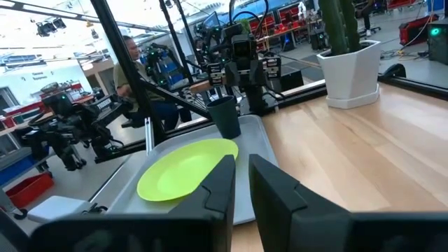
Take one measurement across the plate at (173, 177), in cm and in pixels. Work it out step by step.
Actual span ~ 24.1 cm
Edge pixels: (138, 194), (236, 144)
Span in the image = sqrt((236 - 138)**2 + (194 - 144)**2) = 110 px
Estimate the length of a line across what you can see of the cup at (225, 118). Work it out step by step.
Actual span ~ 6.6 cm
Edge pixels: (215, 122), (237, 114)
Span in the image = sqrt((237 - 215)**2 + (122 - 114)**2) = 23 px
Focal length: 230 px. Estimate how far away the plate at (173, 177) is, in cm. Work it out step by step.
Depth = focal length * actual span / span in the image = 230 * 24.1 / 110 = 50.4 cm
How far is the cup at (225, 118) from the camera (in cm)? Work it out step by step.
Depth = focal length * actual span / span in the image = 230 * 6.6 / 23 = 66.0 cm
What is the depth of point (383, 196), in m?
0.30
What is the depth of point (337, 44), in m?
0.57
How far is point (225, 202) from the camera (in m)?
0.06
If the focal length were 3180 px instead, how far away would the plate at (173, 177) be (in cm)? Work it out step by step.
Depth = focal length * actual span / span in the image = 3180 * 24.1 / 110 = 696.7 cm
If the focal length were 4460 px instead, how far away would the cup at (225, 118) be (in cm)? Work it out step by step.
Depth = focal length * actual span / span in the image = 4460 * 6.6 / 23 = 1279.8 cm
